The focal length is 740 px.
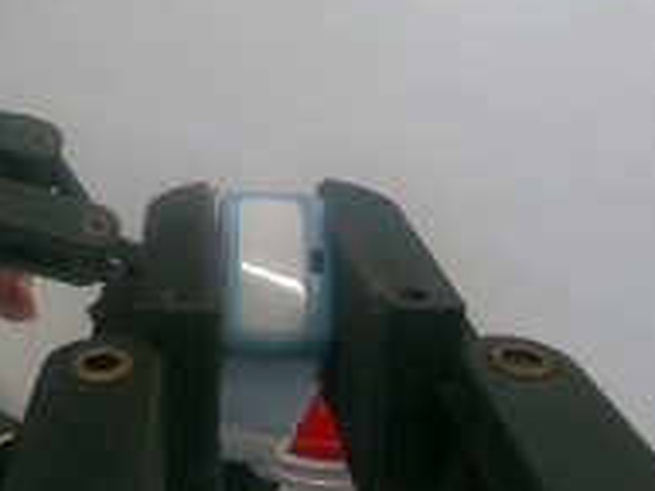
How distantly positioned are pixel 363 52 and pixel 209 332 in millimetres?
306

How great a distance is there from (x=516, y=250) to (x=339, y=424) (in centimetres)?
18.6

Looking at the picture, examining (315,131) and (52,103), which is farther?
(52,103)

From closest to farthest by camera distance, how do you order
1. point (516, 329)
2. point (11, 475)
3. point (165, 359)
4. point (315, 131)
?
point (11, 475) < point (165, 359) < point (516, 329) < point (315, 131)

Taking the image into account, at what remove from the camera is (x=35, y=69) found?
0.373 m

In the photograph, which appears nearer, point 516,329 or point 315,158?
point 516,329

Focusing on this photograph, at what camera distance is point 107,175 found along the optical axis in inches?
12.09

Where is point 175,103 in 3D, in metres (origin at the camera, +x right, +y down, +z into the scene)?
(-0.072, -0.067, 0.342)

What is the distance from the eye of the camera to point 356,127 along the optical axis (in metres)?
0.320

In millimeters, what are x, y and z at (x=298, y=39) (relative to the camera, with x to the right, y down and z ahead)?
(-15, -105, 375)

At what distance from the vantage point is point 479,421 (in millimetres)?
70

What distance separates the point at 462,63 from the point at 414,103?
3.8cm

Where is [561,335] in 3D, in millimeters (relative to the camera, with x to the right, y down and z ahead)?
(68, 27, 239)

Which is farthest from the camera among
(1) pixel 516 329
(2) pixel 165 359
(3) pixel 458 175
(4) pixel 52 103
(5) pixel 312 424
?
(4) pixel 52 103

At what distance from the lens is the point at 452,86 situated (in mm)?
336

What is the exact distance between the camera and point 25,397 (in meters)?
0.231

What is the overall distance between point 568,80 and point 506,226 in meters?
0.095

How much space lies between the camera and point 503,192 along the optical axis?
0.286m

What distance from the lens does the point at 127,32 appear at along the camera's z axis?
0.393m

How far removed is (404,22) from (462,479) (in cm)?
33.2

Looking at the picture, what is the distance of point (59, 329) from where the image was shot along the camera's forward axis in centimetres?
24.9

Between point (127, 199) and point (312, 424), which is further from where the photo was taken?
point (127, 199)

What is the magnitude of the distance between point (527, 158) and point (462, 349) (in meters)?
0.234
